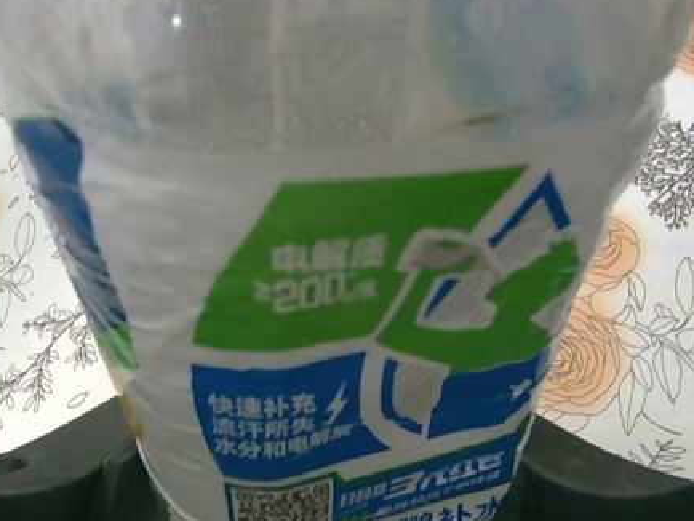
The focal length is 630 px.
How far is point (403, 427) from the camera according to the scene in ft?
0.199

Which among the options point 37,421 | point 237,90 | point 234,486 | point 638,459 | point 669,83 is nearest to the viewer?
point 237,90

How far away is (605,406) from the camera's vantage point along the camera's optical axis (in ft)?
0.630

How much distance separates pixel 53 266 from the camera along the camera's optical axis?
241 millimetres

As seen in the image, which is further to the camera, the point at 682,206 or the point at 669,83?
the point at 669,83

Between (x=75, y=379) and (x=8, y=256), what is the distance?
6.5 cm

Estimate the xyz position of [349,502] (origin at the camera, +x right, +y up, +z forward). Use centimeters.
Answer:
(0.0, -2.6, 6.6)

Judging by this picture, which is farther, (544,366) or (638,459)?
(638,459)

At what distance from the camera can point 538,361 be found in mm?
62

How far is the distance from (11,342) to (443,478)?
0.209m

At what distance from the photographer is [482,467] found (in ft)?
0.231

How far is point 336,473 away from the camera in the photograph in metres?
0.062

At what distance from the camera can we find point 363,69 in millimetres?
40

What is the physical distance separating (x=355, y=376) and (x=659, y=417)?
0.168 metres

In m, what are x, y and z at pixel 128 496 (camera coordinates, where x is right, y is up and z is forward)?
(-0.027, -0.029, 0.076)

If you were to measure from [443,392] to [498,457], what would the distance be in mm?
17

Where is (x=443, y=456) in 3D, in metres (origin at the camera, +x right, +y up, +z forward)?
(0.010, -0.021, 0.066)

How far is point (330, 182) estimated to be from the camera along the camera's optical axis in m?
0.042

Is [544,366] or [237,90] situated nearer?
[237,90]

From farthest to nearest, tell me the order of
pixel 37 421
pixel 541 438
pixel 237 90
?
pixel 37 421
pixel 541 438
pixel 237 90

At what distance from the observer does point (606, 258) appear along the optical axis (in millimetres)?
214
